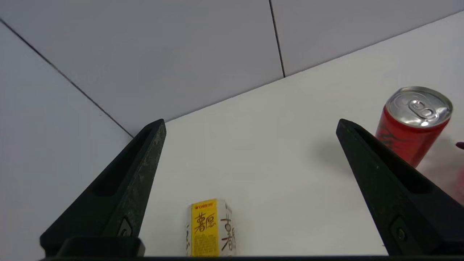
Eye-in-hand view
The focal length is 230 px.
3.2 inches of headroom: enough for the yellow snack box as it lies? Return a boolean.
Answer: true
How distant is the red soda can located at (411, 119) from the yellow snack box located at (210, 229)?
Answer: 11 inches
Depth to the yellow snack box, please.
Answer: 13 inches
